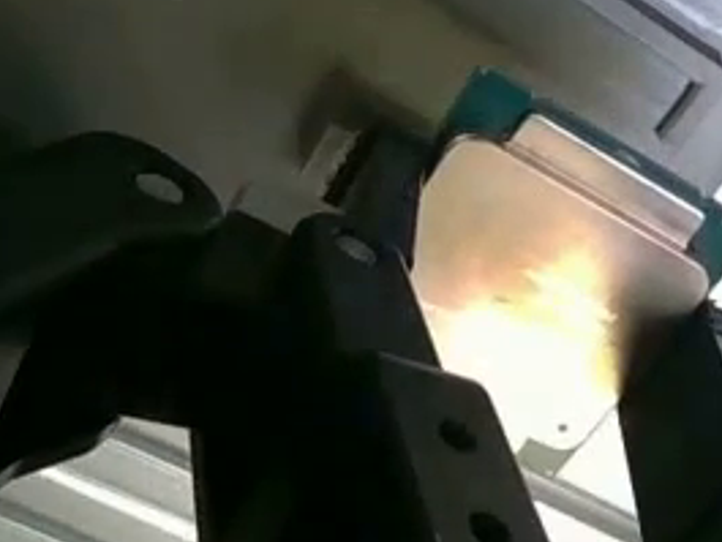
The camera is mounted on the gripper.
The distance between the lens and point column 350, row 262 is 4.4 in.
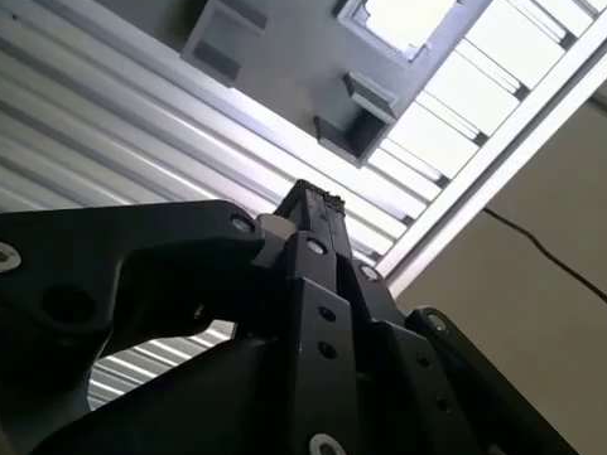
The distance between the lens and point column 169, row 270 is 3.7 in.
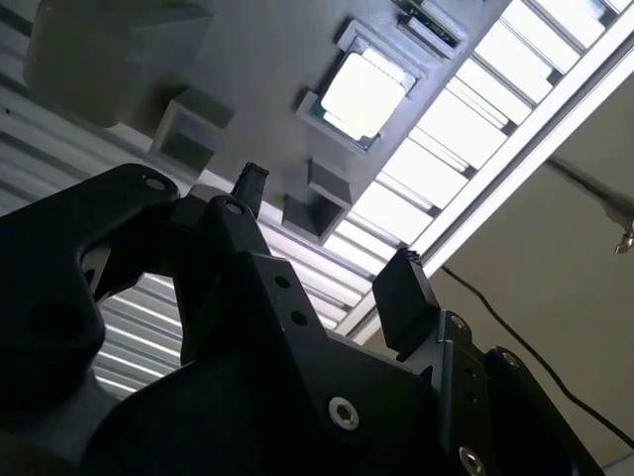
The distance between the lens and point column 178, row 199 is 4.1 in.
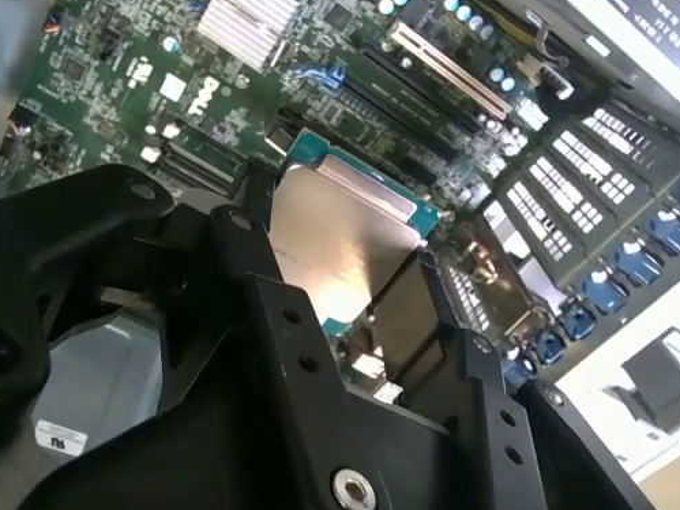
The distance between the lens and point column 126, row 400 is 14.5 in.
